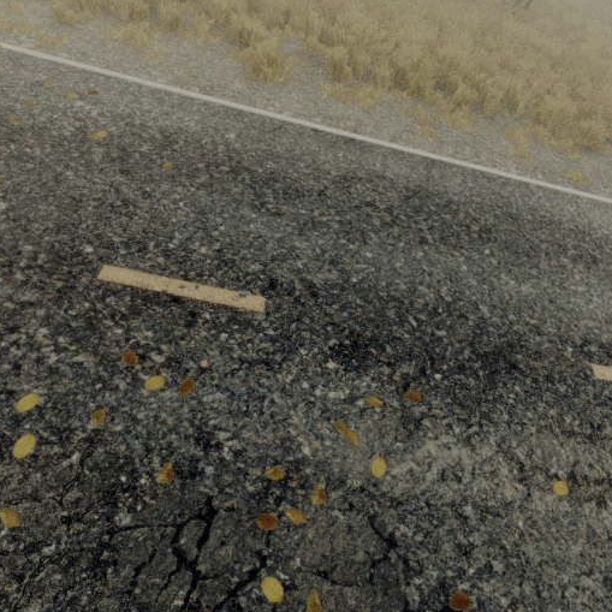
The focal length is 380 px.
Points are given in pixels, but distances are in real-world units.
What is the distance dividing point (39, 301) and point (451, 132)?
7040 mm

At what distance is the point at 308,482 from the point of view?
2.80 meters

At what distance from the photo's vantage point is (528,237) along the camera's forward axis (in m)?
5.33

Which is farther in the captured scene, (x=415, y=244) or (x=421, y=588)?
(x=415, y=244)

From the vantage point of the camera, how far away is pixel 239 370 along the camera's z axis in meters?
3.18

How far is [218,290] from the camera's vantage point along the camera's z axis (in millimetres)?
3598

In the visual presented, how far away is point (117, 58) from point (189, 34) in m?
1.58

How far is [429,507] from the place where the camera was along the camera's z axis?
9.54ft

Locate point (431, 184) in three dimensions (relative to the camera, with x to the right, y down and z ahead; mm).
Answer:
(1777, -1728, 5619)

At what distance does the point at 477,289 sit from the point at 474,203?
1.73 metres

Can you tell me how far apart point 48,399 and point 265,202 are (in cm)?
294

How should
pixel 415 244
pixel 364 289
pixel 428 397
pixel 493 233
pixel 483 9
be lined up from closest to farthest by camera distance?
pixel 428 397
pixel 364 289
pixel 415 244
pixel 493 233
pixel 483 9

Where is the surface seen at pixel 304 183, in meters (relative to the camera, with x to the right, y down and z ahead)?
(-0.02, -1.55, 4.93)

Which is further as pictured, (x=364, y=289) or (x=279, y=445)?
(x=364, y=289)

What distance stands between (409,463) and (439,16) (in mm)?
11505

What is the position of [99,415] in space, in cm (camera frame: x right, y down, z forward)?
(-150, 80, 272)

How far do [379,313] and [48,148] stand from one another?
403 cm

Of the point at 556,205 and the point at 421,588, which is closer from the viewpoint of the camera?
the point at 421,588

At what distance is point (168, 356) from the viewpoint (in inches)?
122

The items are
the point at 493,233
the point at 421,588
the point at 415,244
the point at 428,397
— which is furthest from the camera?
the point at 493,233

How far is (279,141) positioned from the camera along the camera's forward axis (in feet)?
17.8

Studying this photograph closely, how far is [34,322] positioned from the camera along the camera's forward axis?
3010mm

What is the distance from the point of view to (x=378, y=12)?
9.13 meters
